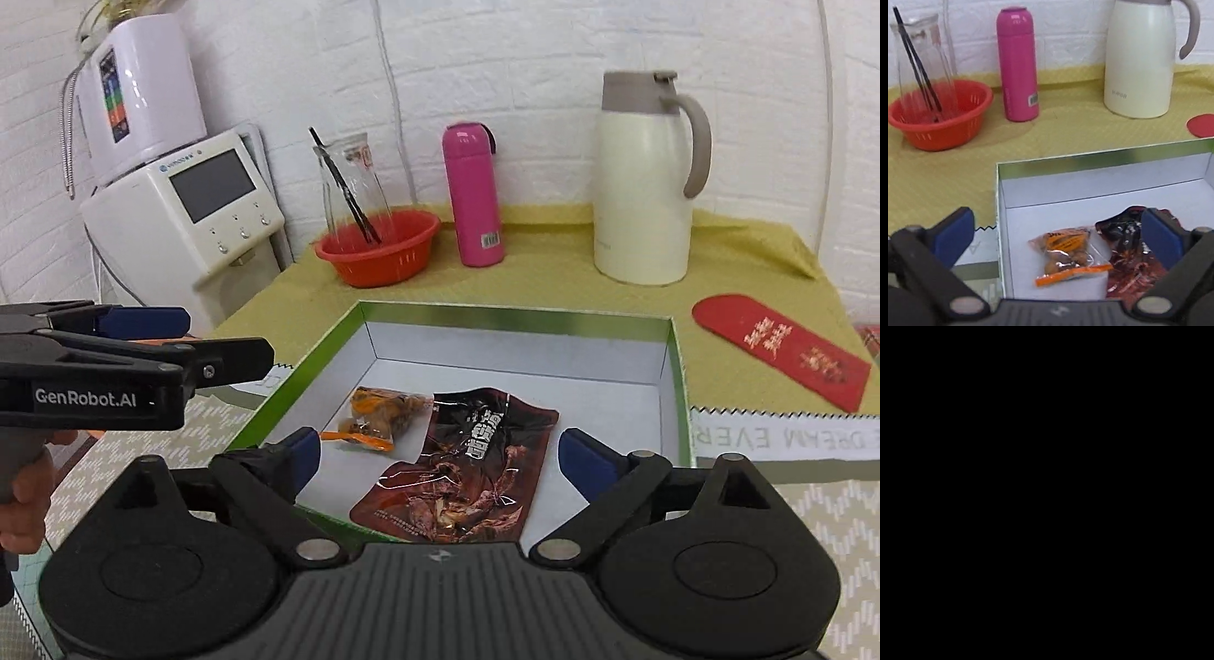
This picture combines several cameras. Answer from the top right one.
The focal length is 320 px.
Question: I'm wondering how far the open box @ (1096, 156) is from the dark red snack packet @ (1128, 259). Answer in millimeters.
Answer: about 121 millimeters

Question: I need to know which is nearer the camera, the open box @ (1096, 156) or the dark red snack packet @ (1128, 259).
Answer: the dark red snack packet

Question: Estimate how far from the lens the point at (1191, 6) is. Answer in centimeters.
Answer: about 43.1 centimeters

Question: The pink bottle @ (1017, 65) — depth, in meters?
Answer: about 0.510 meters

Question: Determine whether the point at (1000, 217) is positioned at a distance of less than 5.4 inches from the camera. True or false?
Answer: false

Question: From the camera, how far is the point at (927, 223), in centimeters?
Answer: about 36.4 centimeters

